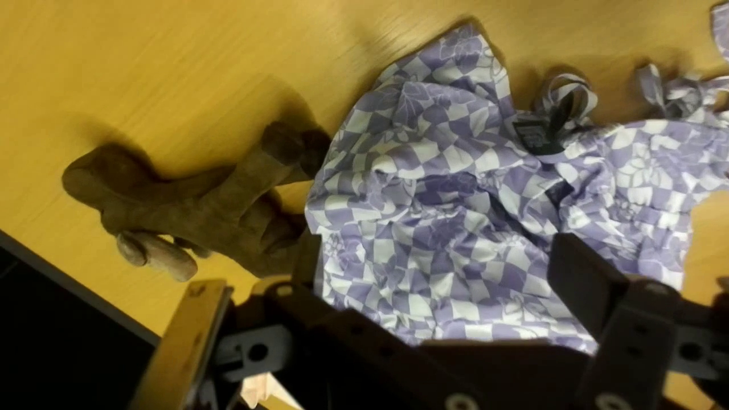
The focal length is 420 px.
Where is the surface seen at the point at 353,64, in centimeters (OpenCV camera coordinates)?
(-0.7, -9.0, 26.6)

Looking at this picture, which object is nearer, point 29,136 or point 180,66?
point 180,66

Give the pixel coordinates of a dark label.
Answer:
[538, 137]

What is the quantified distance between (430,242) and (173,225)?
185mm

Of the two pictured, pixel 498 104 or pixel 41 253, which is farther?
pixel 41 253

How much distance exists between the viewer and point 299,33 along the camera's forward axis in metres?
0.26

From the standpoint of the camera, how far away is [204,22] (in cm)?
26.1

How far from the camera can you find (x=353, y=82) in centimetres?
27.3

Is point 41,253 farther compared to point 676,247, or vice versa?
point 41,253

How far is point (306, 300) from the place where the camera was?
0.11 metres

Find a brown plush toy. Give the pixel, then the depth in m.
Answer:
(187, 211), 0.291 m

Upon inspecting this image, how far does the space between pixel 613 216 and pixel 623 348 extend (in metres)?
0.18

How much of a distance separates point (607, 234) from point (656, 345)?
172 millimetres

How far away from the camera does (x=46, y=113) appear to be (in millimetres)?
313

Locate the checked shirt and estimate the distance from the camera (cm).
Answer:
(433, 227), 23.0 cm

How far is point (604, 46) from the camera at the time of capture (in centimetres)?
24.0

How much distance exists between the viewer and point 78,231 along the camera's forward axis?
38.3 cm

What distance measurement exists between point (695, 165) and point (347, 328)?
0.24 m

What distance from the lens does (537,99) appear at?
0.26m

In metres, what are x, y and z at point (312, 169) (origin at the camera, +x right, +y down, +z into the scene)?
(-0.036, -0.025, 0.286)
